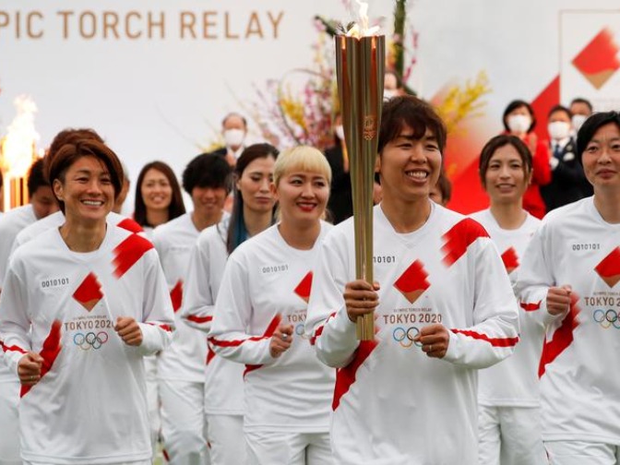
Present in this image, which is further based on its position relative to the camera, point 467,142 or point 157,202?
point 467,142

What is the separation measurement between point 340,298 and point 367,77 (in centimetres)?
90

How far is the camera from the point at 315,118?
778 inches

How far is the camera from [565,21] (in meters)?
19.4

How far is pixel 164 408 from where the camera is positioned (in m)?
12.8

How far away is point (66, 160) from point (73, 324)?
0.58m

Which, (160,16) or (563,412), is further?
(160,16)

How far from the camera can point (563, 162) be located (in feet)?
56.7

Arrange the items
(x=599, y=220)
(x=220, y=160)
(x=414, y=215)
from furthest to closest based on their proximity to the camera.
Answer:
(x=220, y=160) > (x=599, y=220) > (x=414, y=215)

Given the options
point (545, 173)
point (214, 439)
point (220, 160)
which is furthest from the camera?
point (545, 173)

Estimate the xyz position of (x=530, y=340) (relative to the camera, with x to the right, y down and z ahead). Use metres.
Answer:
(0.91, 0.45, 11.29)

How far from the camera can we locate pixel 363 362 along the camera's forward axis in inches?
297

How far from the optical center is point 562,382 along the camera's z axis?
9.09 m

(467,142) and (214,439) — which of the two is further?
(467,142)

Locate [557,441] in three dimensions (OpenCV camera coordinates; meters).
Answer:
(0.82, 0.69, 9.05)

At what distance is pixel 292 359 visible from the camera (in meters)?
9.68

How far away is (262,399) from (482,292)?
2.26 meters

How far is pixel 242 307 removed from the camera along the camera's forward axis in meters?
9.85

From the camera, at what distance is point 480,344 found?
7372 mm

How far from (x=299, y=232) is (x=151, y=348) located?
1.20 metres

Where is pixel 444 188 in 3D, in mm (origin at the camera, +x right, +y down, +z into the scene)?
(645, -211, 13131)

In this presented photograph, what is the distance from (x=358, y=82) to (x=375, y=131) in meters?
0.14

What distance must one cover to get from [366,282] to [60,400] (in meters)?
2.18
